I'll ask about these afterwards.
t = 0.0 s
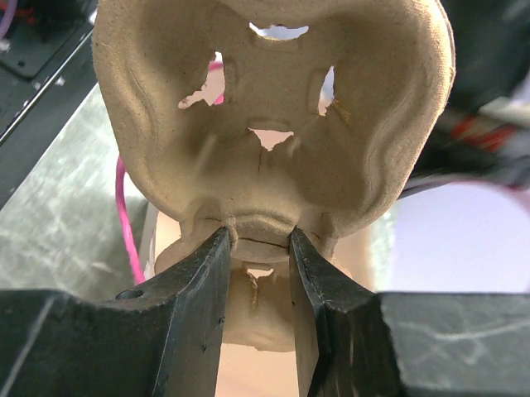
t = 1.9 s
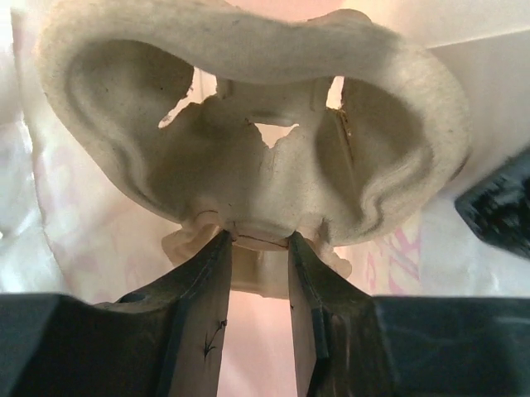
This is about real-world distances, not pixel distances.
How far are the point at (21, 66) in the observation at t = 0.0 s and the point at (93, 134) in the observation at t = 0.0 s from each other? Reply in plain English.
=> Roughly 9.8 centimetres in a straight line.
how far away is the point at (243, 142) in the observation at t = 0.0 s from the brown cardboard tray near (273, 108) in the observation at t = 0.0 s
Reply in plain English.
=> Best guess: 2.2 centimetres.
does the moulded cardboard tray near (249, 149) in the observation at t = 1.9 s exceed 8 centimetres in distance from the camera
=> Yes.
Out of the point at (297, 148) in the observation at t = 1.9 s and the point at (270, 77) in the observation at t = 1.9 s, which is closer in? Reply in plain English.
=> That would be the point at (270, 77) in the observation at t = 1.9 s.
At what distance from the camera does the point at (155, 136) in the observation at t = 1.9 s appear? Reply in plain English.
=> Approximately 12.3 centimetres.
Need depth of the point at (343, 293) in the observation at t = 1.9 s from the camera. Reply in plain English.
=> It's about 7.8 centimetres away.
